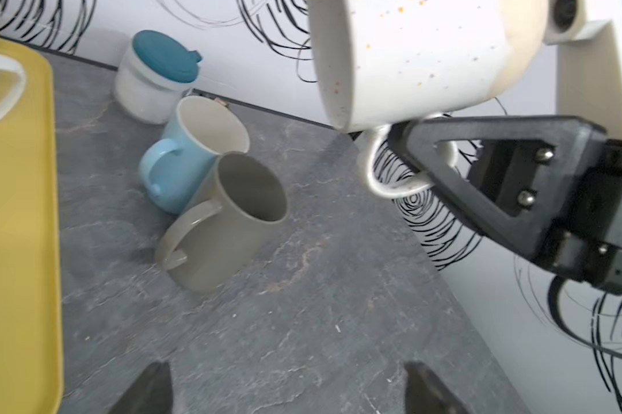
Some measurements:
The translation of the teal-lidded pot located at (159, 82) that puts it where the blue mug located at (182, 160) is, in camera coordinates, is 51 mm to the right, 86 mm down and 85 mm back.
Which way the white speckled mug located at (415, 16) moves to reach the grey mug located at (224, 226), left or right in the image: left.
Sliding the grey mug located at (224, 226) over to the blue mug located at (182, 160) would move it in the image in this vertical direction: up.
